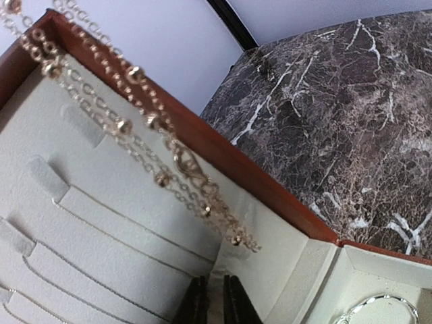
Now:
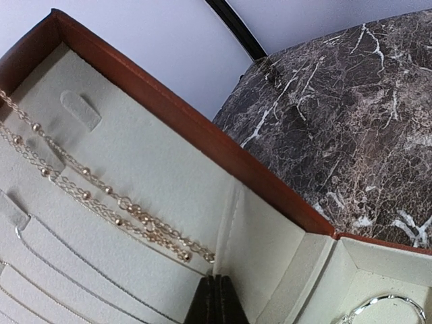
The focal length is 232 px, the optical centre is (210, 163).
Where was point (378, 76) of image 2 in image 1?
[374, 75]
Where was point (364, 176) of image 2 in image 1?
[361, 177]
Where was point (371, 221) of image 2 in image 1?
[367, 222]
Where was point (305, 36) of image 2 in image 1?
[298, 27]
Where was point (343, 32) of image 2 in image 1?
[338, 27]
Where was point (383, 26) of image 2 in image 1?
[379, 24]
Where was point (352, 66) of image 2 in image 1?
[348, 63]
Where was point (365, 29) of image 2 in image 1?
[361, 25]
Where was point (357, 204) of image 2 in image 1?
[353, 206]
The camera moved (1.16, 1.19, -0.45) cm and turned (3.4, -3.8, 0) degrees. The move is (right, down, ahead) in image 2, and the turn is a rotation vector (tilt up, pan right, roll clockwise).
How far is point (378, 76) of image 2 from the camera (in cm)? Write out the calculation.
In image 1: (374, 75)
Lens distortion: too large to triangulate
Depth ≈ 22.2 cm
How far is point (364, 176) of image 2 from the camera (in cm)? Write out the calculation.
In image 1: (361, 177)
Lens distortion: too large to triangulate
Depth ≈ 17.1 cm
